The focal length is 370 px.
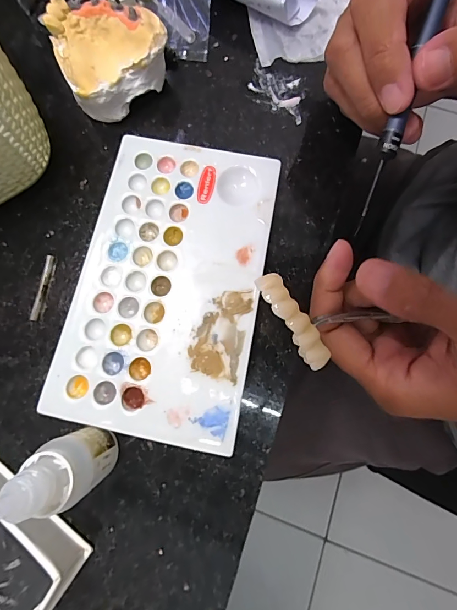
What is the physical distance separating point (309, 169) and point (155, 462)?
177 millimetres

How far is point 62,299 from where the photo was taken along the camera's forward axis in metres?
0.200

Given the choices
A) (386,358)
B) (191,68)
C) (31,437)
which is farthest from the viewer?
(191,68)

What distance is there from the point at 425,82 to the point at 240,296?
4.87 inches

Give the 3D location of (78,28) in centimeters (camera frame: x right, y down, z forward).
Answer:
(-8.7, -15.8, 18.7)

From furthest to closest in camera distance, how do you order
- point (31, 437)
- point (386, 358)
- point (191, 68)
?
point (191, 68) > point (31, 437) > point (386, 358)

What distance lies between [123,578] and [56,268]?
0.149 metres

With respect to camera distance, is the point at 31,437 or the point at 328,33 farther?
the point at 328,33

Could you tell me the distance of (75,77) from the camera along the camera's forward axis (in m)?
0.188

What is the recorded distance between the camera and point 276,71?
0.218 meters

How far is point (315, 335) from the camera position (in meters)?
0.155

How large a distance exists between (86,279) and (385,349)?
0.152 meters

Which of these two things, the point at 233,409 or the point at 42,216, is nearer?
the point at 233,409

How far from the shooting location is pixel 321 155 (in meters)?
0.212

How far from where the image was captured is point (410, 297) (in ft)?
0.495

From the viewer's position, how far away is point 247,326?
187 millimetres

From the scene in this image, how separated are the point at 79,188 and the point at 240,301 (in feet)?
0.388

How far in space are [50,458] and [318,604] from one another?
1127mm

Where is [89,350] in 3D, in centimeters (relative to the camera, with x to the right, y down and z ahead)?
(-6.9, 2.1, 18.7)

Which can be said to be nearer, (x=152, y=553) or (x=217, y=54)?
(x=152, y=553)

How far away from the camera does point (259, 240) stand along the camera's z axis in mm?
193

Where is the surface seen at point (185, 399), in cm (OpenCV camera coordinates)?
(-2.1, 4.3, 18.2)

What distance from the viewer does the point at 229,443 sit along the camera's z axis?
180 millimetres
